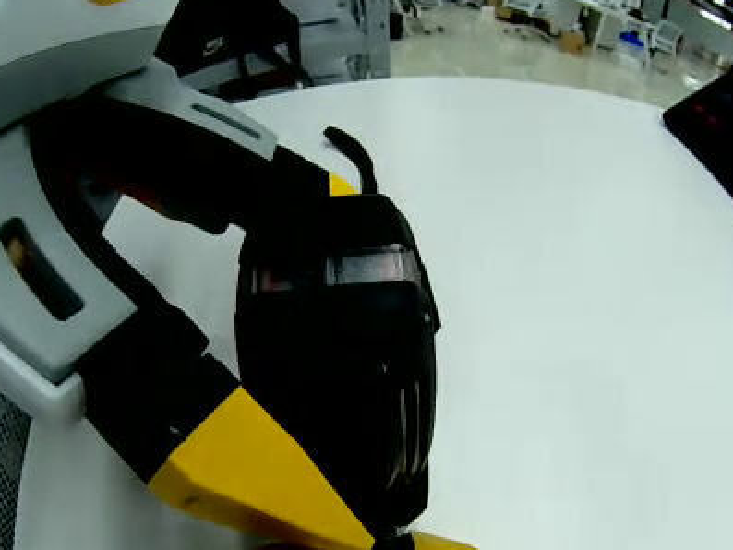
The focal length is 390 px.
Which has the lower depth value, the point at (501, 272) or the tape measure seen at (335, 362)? tape measure seen at (335, 362)
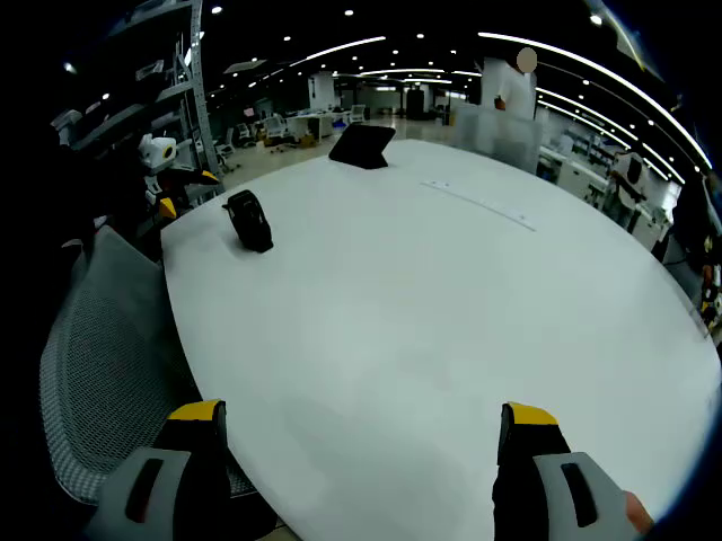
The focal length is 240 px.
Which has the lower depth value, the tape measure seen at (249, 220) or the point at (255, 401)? point at (255, 401)
